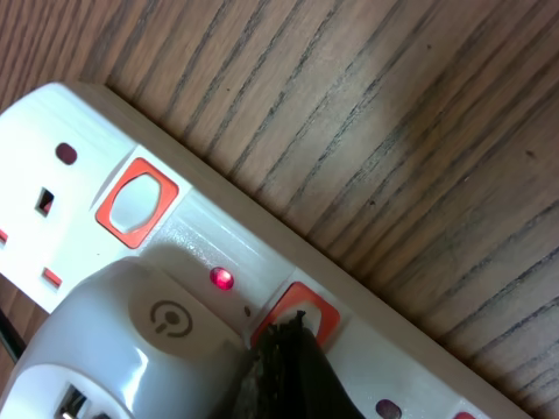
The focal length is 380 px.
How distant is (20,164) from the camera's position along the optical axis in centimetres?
10.9

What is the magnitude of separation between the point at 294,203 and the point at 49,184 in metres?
0.07

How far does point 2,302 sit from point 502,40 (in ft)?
0.69

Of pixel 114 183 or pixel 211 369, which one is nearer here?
pixel 211 369

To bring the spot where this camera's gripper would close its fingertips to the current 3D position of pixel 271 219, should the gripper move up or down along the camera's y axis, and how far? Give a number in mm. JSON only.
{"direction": "up", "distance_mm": 31}

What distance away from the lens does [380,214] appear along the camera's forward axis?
0.11 meters

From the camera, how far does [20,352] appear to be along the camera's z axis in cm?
17.1

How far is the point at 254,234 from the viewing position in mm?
100

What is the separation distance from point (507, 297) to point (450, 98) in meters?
0.06

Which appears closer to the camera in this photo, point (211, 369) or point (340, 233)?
point (211, 369)

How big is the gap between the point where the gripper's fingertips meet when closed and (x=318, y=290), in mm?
16

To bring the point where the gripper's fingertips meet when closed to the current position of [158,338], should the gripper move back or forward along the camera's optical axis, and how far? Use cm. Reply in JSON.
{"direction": "back", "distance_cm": 2.0}

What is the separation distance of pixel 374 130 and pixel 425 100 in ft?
0.05

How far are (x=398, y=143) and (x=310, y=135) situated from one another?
2.4cm

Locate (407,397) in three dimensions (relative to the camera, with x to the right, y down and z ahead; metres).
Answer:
(0.033, 0.048, 0.095)

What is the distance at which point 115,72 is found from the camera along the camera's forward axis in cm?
12.1

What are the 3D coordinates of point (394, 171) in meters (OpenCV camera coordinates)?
(0.032, -0.010, 0.103)

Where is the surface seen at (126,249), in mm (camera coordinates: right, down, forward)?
(-42, 11, 105)

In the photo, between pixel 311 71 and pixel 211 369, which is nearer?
pixel 211 369

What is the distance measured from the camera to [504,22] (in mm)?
86

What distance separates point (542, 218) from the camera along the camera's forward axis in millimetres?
95

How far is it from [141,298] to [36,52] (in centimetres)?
10.2

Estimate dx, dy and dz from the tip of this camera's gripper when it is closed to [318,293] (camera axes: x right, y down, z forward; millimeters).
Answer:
(7, -12, 4)

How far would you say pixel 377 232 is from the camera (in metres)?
0.11

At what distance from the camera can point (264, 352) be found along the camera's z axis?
75 mm
